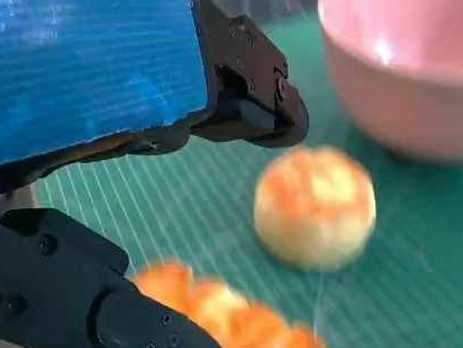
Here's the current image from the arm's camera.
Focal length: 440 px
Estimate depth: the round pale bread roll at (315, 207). About 245 millimeters.
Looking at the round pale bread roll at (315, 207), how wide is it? About 69 millimeters.
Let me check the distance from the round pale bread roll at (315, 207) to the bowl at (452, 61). About 229 millimeters.
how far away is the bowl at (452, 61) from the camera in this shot About 367 millimeters.
